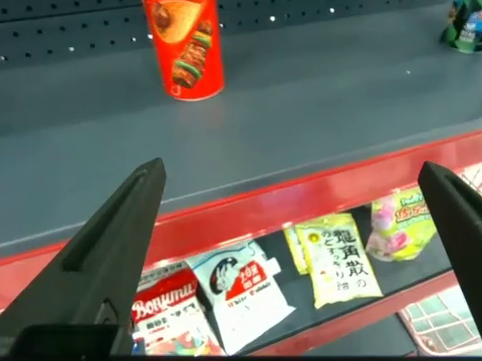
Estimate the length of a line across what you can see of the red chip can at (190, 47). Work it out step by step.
Real size ≈ 6.3 cm
Edges: (155, 51), (220, 45)
Apparent size = √((220 − 155)² + (51 − 45)²) = 65 px
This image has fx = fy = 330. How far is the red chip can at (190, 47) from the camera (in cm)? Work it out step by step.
Depth = focal length × real size ÷ apparent size = 330 × 6.3 ÷ 65 = 32.0 cm
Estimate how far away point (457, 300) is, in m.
1.046
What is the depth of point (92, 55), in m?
0.427
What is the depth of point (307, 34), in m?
0.471
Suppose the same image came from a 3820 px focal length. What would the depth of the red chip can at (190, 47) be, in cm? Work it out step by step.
Depth = focal length × real size ÷ apparent size = 3820 × 6.3 ÷ 65 = 370.2 cm
